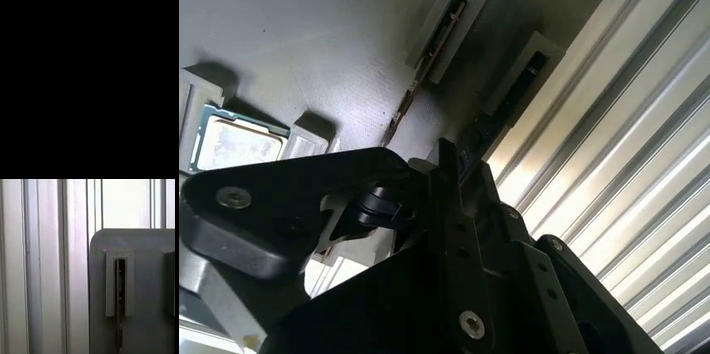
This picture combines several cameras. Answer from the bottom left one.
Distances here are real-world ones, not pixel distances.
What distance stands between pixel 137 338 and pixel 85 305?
0.124ft

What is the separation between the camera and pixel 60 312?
0.175m

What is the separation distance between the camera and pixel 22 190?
17.9 cm

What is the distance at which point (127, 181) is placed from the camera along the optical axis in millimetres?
175

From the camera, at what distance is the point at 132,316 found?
16.4 cm

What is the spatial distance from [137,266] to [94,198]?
5.0 centimetres

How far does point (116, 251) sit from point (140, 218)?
0.115ft

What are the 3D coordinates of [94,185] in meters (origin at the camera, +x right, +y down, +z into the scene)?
(0.004, -0.049, 0.176)

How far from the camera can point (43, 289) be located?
6.93 inches

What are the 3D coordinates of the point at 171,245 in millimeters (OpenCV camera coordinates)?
(49, -12, 164)

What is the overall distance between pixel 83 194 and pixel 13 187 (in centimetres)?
4.3

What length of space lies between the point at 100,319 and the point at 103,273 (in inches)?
1.10

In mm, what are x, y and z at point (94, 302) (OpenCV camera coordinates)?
(4, 22, 168)

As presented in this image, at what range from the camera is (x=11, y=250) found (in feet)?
0.584

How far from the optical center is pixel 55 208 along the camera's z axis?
0.581 feet

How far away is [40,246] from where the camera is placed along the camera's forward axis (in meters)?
0.177

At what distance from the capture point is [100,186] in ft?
0.577

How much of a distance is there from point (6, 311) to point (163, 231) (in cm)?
10.9
